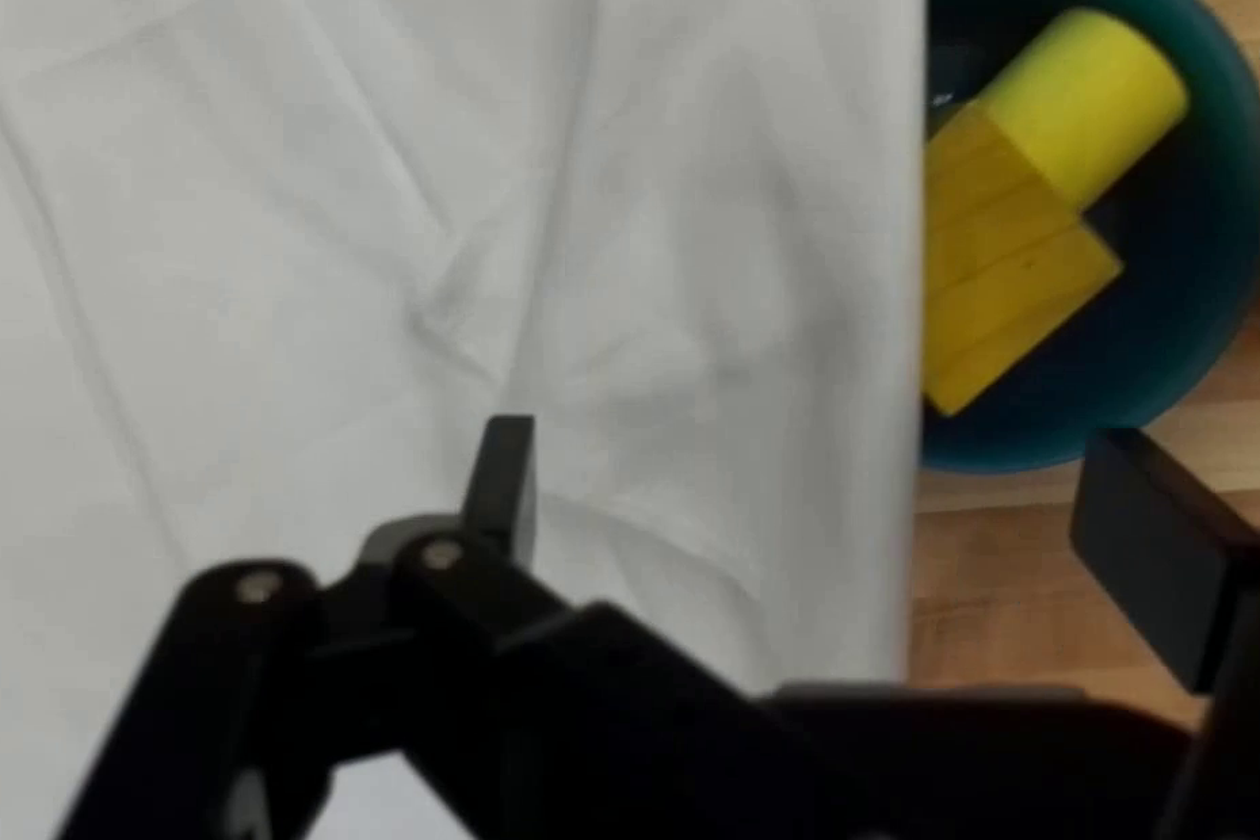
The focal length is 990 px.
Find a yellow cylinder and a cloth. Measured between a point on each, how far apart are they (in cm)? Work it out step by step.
Yellow cylinder: pixel (1084, 99), depth: about 22.0 cm
Cloth: pixel (374, 153), depth: about 27.7 cm
Gap in the image plane: about 17.2 cm
Depth gap = 27.7 - 22.0 = 5.7 cm
Straight-line distance = sqrt(gap in the image plane^2 + depth gap^2) = sqrt(17.2^2 + 5.7^2) = 18.1 cm
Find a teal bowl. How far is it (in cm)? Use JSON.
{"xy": [1180, 218], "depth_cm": 23.9}
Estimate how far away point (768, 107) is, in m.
0.204
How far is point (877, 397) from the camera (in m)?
0.207
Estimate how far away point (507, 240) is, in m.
0.274
